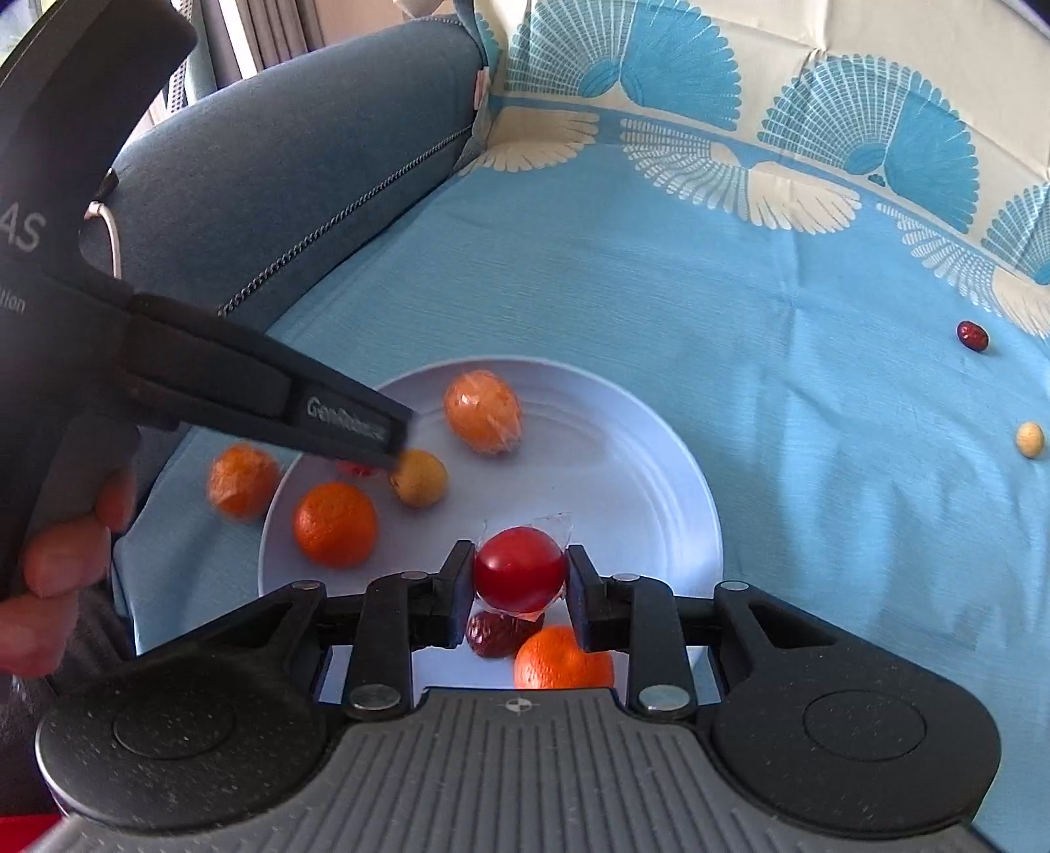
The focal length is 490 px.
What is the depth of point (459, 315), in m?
0.306
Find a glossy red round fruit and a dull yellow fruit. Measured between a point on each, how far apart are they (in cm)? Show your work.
Glossy red round fruit: pixel (520, 569), depth ≈ 12.2 cm
Dull yellow fruit: pixel (420, 478), depth ≈ 21.7 cm
Gap across the image ≈ 4.8 cm
Depth gap = 21.7 - 12.2 = 9.5 cm
Total distance = sqrt(gap across the image^2 + depth gap^2) = sqrt(4.8^2 + 9.5^2) = 10.6 cm
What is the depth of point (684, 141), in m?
0.439
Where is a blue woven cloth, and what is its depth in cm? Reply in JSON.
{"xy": [755, 368], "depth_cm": 27.5}
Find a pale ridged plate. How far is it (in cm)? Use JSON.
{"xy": [630, 473], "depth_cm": 22.5}
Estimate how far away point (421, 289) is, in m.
0.319
